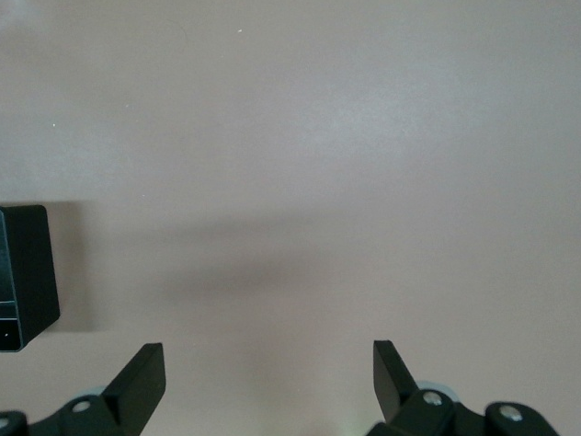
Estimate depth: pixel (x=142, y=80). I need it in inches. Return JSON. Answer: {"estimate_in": 23.6}
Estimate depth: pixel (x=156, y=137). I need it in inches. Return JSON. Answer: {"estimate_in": 24.1}
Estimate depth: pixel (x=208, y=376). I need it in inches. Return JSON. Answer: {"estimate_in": 26.5}
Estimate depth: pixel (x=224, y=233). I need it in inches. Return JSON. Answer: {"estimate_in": 24.8}
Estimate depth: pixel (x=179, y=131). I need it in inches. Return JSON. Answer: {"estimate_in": 23.9}
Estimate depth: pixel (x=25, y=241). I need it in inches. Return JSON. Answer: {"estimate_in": 23.0}
